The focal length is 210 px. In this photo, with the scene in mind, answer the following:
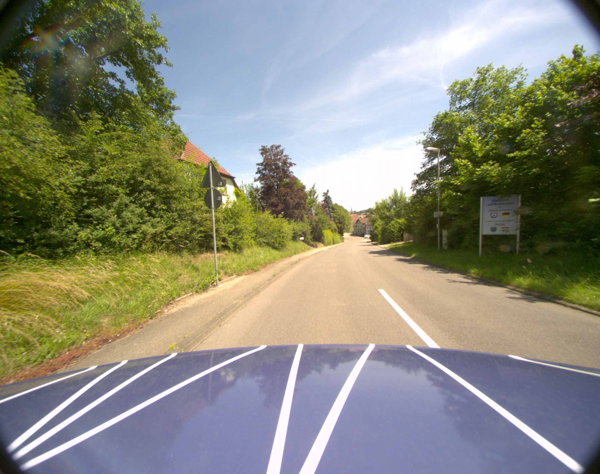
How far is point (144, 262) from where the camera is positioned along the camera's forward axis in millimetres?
5296

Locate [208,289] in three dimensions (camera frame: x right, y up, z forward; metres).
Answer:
(-2.58, -1.40, 5.89)

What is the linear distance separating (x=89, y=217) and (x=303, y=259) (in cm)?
1062

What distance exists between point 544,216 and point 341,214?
225 ft

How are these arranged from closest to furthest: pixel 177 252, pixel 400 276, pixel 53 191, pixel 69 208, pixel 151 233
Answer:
pixel 53 191 → pixel 69 208 → pixel 151 233 → pixel 177 252 → pixel 400 276

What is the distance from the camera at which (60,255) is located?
15.0ft

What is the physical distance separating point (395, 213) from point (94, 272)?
32155 millimetres

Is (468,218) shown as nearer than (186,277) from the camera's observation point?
No

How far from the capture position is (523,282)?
572cm

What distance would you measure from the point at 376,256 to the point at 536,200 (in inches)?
351

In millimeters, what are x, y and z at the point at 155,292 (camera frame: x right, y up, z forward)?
(-3327, -1202, 4806)

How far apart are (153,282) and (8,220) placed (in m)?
2.56

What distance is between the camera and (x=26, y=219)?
161 inches

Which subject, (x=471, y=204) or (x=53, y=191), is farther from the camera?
(x=471, y=204)

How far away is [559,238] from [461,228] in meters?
4.29

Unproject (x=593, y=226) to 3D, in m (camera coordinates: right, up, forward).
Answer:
(7.48, 0.33, 5.39)

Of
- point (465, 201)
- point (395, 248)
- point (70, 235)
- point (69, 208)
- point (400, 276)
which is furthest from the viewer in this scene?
point (395, 248)

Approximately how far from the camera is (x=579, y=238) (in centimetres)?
638

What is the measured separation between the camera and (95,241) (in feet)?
16.0

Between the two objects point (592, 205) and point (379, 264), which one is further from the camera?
point (379, 264)

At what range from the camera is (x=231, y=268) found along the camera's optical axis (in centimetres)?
824

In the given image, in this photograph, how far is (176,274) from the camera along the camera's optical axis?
5.90m

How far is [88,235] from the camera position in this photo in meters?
4.90
